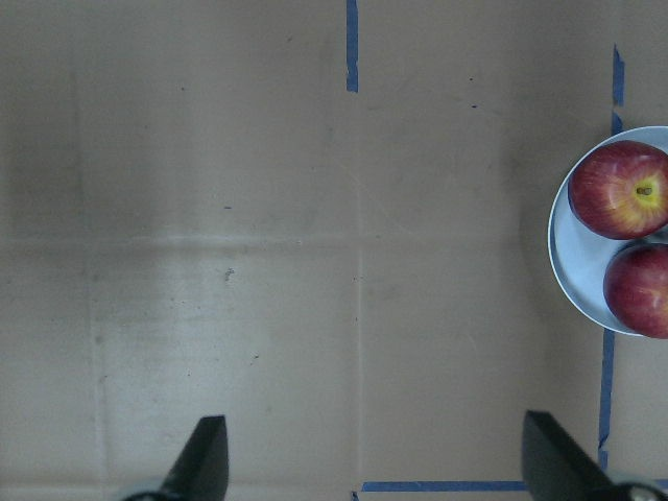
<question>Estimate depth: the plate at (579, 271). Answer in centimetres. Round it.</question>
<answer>43 cm</answer>
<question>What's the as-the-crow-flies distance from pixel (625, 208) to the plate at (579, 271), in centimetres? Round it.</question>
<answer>8 cm</answer>
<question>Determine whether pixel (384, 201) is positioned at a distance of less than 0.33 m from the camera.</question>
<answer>no</answer>
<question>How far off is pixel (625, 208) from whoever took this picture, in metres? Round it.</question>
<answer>0.36 m</answer>
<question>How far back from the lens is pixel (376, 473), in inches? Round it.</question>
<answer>18 in</answer>
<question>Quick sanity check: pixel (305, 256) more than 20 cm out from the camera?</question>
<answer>yes</answer>
